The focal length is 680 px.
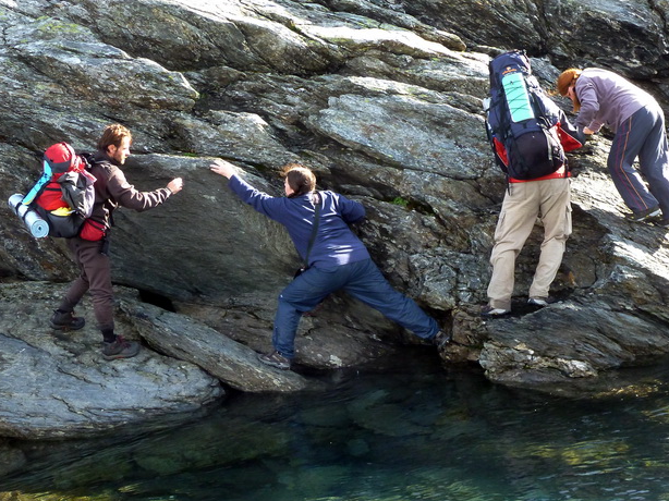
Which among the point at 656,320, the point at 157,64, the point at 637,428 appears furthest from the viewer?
the point at 157,64

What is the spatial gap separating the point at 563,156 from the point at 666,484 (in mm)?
5538

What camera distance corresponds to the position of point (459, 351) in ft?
37.9

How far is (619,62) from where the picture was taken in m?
15.0

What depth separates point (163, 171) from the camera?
12.1m

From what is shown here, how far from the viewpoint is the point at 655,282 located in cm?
1072

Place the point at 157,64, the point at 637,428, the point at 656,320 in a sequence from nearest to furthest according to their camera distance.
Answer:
the point at 637,428 < the point at 656,320 < the point at 157,64

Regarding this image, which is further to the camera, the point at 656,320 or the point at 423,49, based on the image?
the point at 423,49

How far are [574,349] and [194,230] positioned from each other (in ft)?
22.7

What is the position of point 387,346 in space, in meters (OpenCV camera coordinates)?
(1.00, 1.82, 12.84)

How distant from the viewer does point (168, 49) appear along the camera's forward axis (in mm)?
13410

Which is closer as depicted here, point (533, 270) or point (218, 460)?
point (218, 460)

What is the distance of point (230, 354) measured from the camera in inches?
470

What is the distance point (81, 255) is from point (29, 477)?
3.50 meters

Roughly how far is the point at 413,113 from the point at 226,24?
164 inches

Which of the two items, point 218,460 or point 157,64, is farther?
point 157,64

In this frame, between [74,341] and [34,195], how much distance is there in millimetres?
2666

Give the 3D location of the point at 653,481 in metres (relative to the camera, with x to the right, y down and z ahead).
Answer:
(3.28, 2.38, 6.91)

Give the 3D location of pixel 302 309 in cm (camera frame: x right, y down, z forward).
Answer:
(-55, 102, 1173)

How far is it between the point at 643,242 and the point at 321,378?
596 cm

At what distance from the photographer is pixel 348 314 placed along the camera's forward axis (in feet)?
42.9

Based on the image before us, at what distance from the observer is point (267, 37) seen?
44.5ft

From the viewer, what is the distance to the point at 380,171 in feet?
40.9
